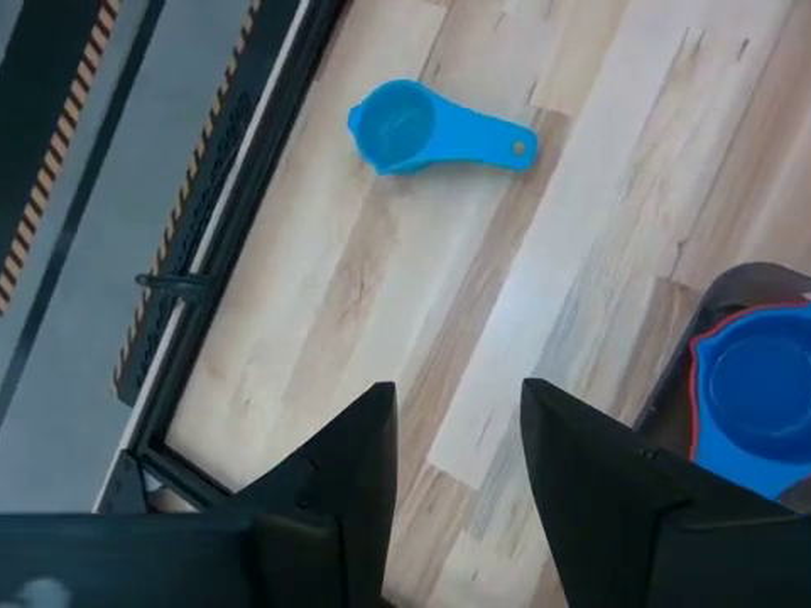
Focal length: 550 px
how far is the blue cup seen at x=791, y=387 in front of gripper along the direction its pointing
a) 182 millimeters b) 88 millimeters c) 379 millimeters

a)

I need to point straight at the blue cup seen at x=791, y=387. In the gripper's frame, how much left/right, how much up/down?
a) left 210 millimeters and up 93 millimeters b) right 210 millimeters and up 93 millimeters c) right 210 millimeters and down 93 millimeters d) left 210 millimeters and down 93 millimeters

c)

